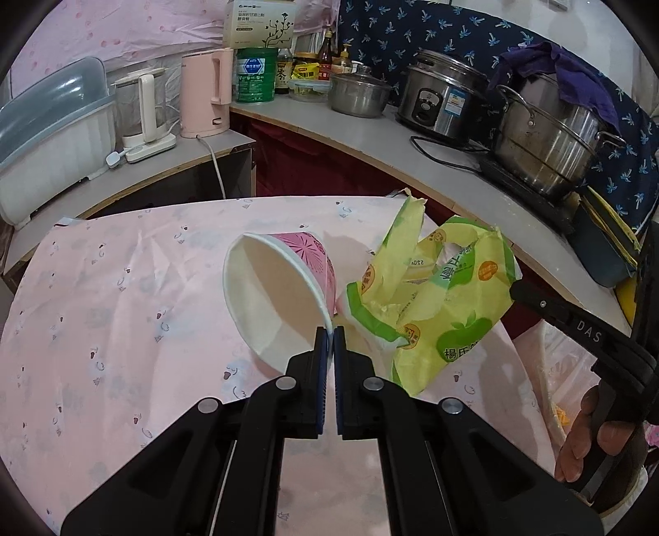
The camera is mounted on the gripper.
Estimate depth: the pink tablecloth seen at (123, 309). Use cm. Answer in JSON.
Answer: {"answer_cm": 18.7}
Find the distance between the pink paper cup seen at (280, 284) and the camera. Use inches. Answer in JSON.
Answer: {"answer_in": 6.0}
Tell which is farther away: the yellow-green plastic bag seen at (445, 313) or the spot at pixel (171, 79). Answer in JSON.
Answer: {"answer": "spot at pixel (171, 79)"}
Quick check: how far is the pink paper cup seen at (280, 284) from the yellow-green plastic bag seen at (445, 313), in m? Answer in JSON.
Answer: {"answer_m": 0.121}
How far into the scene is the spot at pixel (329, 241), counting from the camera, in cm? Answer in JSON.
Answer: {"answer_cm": 29.2}
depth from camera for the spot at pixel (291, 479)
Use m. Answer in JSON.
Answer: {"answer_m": 0.127}
